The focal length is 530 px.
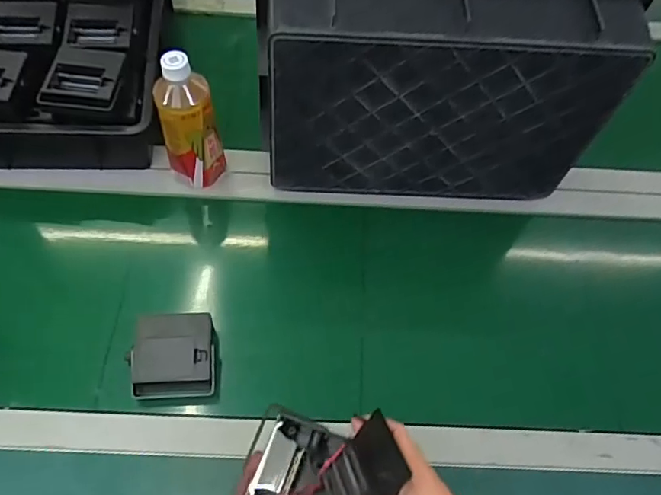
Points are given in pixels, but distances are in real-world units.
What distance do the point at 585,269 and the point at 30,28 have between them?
853mm

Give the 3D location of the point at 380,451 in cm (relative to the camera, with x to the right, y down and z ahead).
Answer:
(4.1, 16.9, 42.6)

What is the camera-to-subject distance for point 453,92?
0.592 metres

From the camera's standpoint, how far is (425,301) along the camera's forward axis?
1.097m

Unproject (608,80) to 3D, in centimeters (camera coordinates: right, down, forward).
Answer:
(28.9, -17.3, 58.4)

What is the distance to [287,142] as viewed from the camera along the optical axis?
65.1 centimetres

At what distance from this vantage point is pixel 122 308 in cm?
64.6

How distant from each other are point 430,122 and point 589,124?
0.179 metres

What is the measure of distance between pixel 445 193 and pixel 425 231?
0.345 m

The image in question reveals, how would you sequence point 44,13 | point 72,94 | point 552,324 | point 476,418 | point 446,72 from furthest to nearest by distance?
point 476,418
point 552,324
point 44,13
point 72,94
point 446,72

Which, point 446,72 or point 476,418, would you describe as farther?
point 476,418

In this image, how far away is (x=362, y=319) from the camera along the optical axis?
1170 mm

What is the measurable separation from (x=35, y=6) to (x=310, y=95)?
1.392 ft

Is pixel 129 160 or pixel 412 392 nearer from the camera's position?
pixel 129 160

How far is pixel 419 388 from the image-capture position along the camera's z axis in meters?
1.098

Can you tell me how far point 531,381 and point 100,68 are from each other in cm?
82.7

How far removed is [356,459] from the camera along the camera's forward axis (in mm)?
425

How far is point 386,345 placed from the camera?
1150 millimetres

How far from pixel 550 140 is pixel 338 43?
286 mm

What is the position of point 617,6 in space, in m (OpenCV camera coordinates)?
(0.284, -0.238, 0.563)

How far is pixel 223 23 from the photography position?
0.896 meters

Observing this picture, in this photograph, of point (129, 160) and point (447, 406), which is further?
point (447, 406)

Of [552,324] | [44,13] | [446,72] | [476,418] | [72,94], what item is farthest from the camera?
[476,418]
